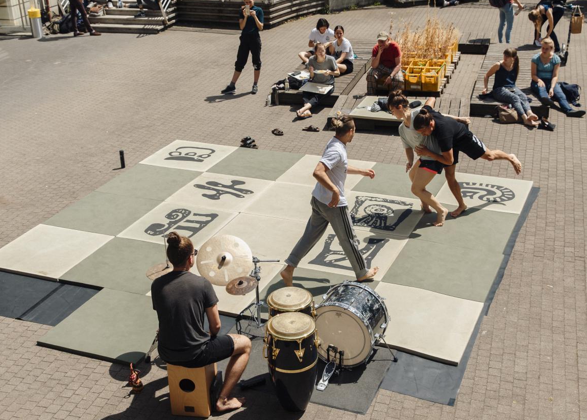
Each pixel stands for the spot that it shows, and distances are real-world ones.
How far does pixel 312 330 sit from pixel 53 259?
428cm

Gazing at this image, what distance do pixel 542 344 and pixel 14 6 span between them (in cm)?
1878

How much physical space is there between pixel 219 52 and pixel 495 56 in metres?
6.69

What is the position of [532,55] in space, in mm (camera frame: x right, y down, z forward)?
(5248, -3378, 16742)

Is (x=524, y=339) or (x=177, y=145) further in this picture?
(x=177, y=145)

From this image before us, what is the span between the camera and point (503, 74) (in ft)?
44.9

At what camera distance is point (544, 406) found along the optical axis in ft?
21.7

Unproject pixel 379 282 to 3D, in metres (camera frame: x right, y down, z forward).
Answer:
(0.96, 0.81, 8.50)

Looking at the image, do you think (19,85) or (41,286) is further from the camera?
(19,85)

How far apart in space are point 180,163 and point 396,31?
10292 millimetres

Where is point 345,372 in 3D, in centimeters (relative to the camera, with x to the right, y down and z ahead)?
(49, 152, 714)

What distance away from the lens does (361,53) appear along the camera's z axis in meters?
17.5

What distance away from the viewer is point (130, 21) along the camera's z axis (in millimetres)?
21331

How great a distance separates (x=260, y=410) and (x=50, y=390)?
6.50 feet

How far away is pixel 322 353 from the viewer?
707 cm

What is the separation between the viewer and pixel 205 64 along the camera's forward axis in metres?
17.9

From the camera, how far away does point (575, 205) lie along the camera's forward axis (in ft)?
34.0

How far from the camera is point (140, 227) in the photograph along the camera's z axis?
1000cm

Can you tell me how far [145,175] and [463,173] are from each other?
4.83 metres

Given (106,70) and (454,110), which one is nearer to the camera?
(454,110)

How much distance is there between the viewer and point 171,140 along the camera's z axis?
13.1 meters

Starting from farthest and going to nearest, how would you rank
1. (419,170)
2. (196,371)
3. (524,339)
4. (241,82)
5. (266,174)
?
1. (241,82)
2. (266,174)
3. (419,170)
4. (524,339)
5. (196,371)

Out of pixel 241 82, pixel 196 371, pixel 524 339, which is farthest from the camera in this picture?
pixel 241 82
